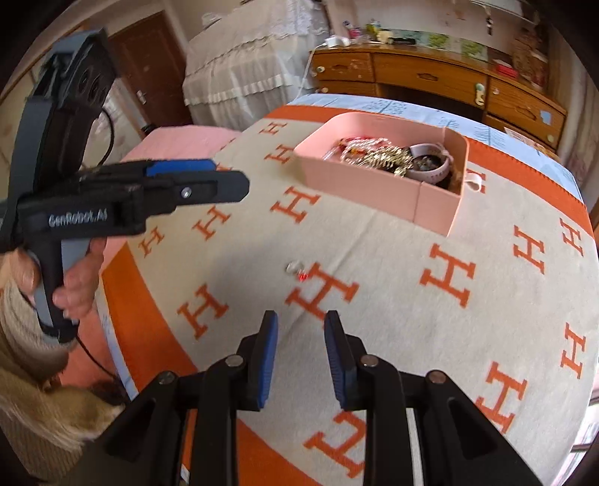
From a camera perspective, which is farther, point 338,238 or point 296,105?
point 296,105

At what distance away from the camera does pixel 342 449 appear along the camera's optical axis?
0.11 m

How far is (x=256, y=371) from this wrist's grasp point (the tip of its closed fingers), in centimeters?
6.0

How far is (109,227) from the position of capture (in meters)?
0.07

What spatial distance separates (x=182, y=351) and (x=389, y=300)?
7.36 inches

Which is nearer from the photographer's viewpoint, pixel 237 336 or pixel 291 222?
pixel 237 336

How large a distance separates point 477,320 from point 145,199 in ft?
0.73

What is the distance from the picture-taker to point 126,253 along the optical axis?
11.62 inches

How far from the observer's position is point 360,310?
0.17 meters

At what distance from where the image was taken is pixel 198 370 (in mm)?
167

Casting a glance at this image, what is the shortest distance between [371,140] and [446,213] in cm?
15.6

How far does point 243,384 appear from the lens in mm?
68

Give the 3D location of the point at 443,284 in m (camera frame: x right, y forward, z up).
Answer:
(0.115, 0.157, -0.021)

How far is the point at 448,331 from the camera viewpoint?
0.448 ft

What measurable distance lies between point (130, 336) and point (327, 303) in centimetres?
23.1

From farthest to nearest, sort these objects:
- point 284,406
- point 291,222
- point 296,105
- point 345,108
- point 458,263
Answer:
point 296,105 > point 345,108 > point 291,222 > point 458,263 > point 284,406

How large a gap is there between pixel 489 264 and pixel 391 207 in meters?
0.11

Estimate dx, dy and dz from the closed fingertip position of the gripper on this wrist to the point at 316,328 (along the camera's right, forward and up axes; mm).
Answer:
(11, 37, -17)

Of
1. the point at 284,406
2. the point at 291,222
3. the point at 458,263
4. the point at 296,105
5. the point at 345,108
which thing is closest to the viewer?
the point at 284,406

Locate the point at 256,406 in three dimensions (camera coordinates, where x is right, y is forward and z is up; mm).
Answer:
(-14, 62, -48)

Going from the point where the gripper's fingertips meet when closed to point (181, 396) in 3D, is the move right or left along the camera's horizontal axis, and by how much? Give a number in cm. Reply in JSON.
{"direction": "left", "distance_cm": 4.1}

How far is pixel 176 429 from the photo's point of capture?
45mm

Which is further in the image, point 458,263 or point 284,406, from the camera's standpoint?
point 458,263

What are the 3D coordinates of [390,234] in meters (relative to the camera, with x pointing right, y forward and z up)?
(0.082, 0.196, 0.021)

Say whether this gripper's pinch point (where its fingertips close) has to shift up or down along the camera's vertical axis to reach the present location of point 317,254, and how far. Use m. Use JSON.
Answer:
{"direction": "up", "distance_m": 0.039}

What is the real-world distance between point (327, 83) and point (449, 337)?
1221 mm

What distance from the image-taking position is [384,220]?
0.21m
